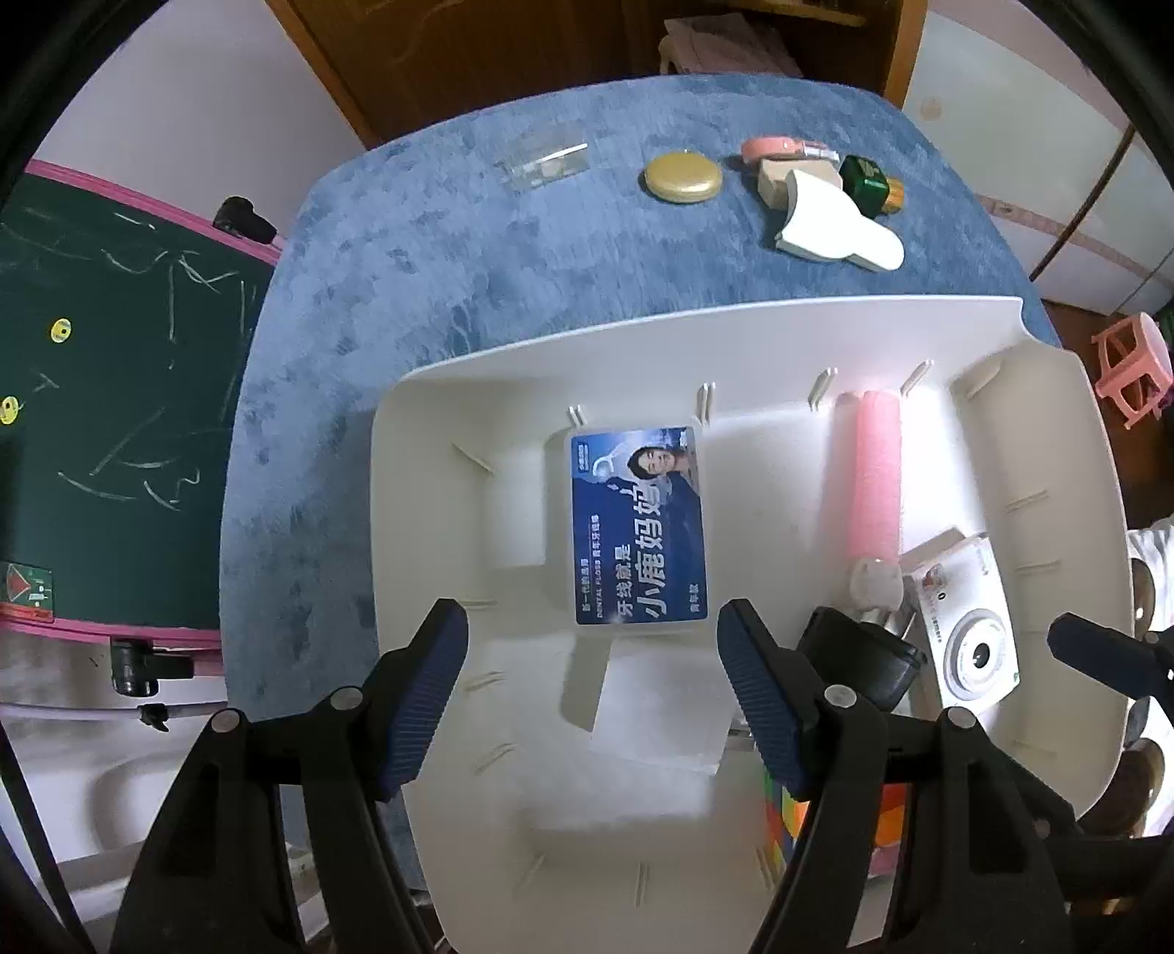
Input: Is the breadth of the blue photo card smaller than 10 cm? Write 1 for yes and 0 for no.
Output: 1
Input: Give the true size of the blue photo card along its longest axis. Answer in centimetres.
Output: I'd put the blue photo card at 7.4 cm.
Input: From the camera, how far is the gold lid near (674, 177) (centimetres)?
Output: Estimated at 23.5 cm.
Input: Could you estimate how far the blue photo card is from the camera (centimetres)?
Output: Depth: 17.3 cm.
